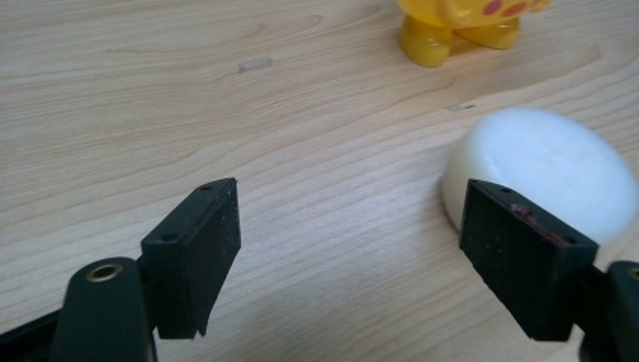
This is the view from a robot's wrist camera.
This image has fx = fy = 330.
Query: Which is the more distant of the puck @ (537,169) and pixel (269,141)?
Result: pixel (269,141)
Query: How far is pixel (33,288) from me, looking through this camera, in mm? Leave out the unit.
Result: 119
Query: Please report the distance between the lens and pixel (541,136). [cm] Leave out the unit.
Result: 12.9
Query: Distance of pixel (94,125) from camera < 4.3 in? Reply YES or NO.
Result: NO
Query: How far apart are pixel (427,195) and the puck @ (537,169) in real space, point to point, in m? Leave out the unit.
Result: 0.047
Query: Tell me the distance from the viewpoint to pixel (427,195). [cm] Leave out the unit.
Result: 15.6
